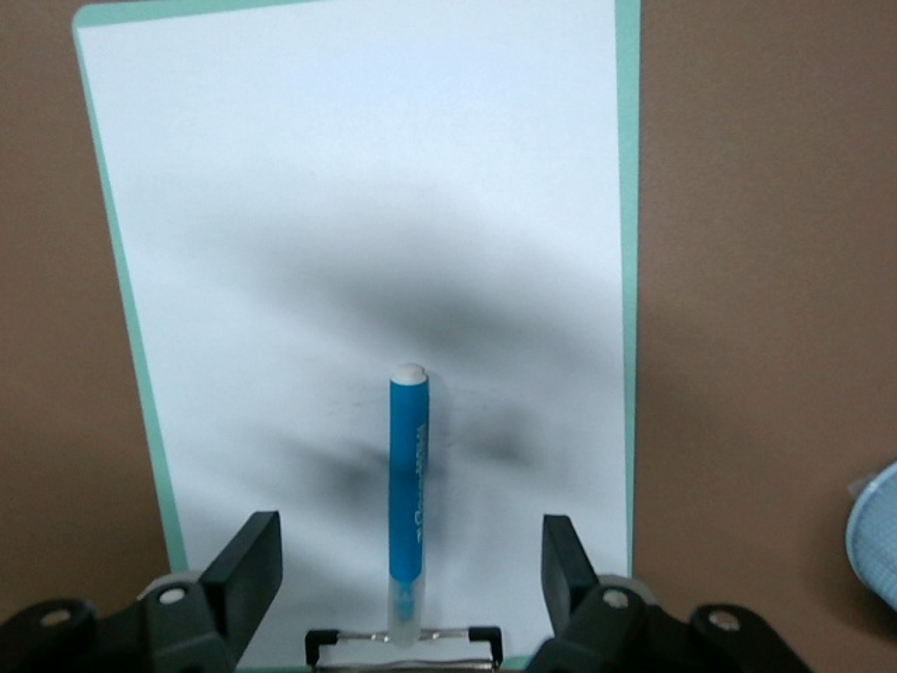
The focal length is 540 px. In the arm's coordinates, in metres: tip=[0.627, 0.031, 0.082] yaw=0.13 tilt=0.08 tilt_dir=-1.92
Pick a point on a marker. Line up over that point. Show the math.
Marker: at (407, 477)
Spot straight below the gripper: (431, 444)
Error right in the image ≈ -0.011 m
Error up in the image ≈ -0.012 m
Image right, in the arm's axes = (cos(yaw), sin(yaw)) = (cos(0.13), sin(0.13)) = (0.992, 0.130)
Image up, in the arm's axes = (-sin(yaw), cos(yaw)) = (-0.130, 0.992)
Move = error right × image right + error up × image up = -0.011 × (0.992, 0.130) + (-0.012) × (-0.130, 0.992) = (-0.009, -0.013) m
New position = tip + move = (0.627, 0.031) + (-0.009, -0.013) = (0.618, 0.018) m
Distance to move = √((-0.009)² + (-0.013)²) = 0.016 m
Already lined up (within 0.02 m)? 0.016 < 0.02, so yes
